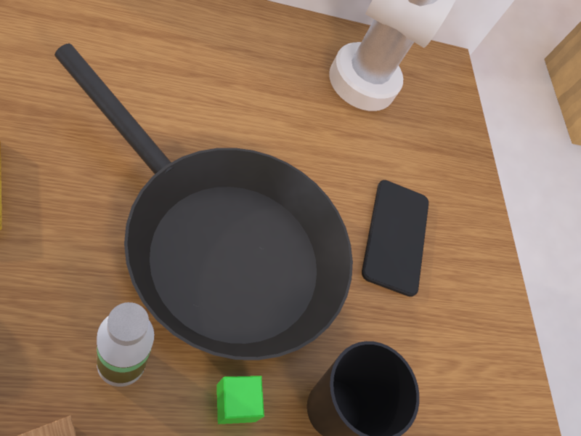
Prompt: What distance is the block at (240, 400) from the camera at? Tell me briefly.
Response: About 19.6 in.

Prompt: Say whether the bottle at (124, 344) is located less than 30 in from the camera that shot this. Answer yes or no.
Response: yes

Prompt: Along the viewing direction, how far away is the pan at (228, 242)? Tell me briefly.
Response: Close to 23.8 in.

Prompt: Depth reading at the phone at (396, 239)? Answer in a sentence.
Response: It's roughly 26.4 in from the lens.

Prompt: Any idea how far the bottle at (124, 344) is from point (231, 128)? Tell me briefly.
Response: Straight line: 13.7 in.

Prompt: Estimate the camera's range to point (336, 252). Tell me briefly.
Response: Depth: 24.0 in.

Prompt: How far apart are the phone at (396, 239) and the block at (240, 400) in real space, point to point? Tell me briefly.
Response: ~11.2 in

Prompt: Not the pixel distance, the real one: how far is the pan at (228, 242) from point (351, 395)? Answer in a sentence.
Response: That's roughly 8.2 in.

